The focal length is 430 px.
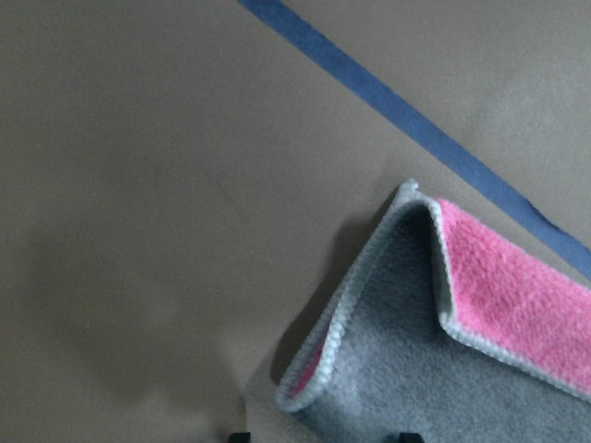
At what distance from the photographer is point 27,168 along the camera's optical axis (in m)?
0.148

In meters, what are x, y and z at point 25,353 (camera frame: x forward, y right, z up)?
(0.149, -0.094, -0.045)

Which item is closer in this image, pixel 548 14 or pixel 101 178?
pixel 101 178

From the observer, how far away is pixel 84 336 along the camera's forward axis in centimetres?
15.1

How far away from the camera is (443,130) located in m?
0.170

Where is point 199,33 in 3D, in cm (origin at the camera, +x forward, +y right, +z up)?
(15.6, -3.5, 6.9)

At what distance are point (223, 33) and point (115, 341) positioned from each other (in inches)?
4.63

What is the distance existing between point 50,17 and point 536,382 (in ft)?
0.748

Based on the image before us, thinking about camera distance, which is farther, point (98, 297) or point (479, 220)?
point (479, 220)

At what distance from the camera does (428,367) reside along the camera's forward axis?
166mm

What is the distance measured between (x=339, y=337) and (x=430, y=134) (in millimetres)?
86

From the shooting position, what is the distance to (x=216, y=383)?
0.518 ft

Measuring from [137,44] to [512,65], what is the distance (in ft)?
0.478

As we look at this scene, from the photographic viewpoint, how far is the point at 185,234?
0.156m

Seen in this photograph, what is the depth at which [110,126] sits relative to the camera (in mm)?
152

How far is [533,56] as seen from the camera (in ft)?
0.575

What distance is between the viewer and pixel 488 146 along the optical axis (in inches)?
6.80

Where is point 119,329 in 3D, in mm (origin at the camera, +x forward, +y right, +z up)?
(153, -63, -37)

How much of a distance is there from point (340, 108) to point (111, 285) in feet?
0.348
